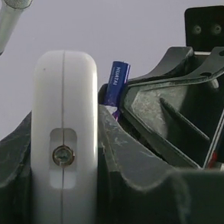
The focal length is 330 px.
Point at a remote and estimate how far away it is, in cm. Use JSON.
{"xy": [64, 112], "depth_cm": 7.9}
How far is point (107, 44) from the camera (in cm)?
93.9
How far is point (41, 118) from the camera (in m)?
0.080
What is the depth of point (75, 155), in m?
0.078
